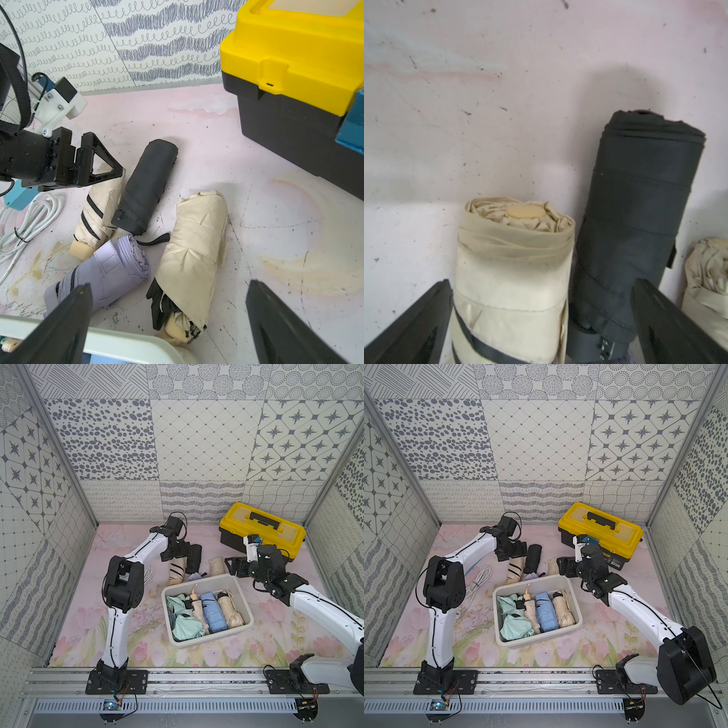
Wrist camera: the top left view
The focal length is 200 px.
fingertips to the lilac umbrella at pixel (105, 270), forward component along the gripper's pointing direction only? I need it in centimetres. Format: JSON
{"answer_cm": 13.4}
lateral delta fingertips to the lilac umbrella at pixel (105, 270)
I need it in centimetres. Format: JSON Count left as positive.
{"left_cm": 8.7}
